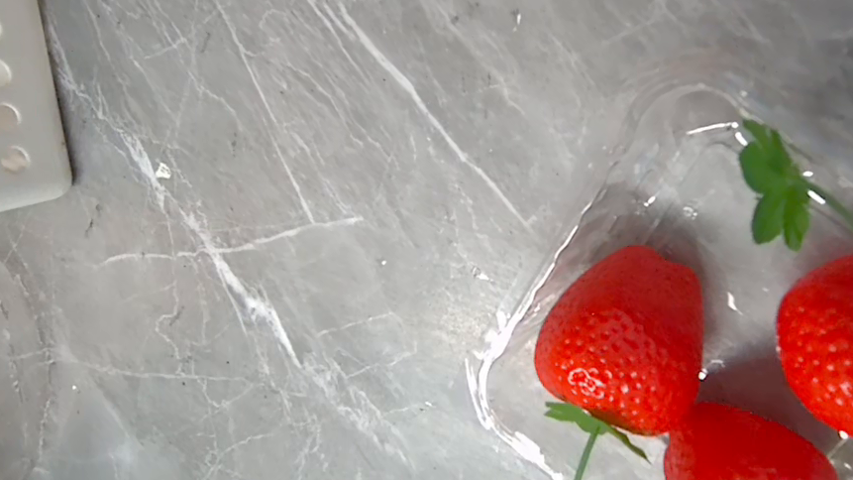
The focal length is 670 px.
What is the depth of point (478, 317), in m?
0.206
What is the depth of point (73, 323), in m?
0.296
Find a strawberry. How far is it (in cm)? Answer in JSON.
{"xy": [619, 338], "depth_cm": 15.5}
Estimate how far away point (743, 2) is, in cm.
15.5
